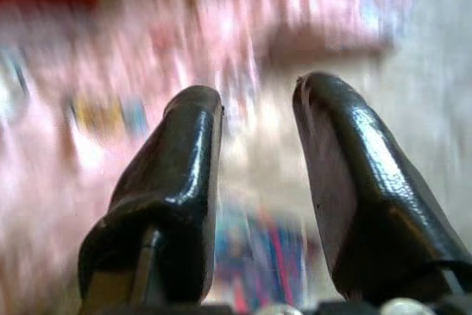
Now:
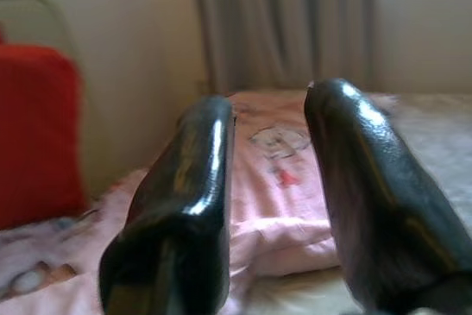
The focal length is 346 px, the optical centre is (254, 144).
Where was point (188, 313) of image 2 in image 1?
on the gripper
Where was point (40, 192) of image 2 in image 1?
out of view
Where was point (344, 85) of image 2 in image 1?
on the gripper
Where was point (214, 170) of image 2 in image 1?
moved
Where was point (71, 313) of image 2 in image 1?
[109, 54]
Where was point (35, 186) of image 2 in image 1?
out of view
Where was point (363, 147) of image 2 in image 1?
on the gripper
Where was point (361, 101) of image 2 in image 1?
on the gripper
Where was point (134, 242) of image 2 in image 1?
on the gripper
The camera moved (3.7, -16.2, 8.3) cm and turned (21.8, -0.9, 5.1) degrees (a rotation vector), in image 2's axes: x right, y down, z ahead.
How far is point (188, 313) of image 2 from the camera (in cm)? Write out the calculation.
In image 1: it moves with the camera, so can't triangulate
Depth by eye ≈ 7.5 cm
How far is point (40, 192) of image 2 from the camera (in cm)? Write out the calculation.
In image 1: out of view, so can't triangulate
Depth by eye ≈ 79.2 cm
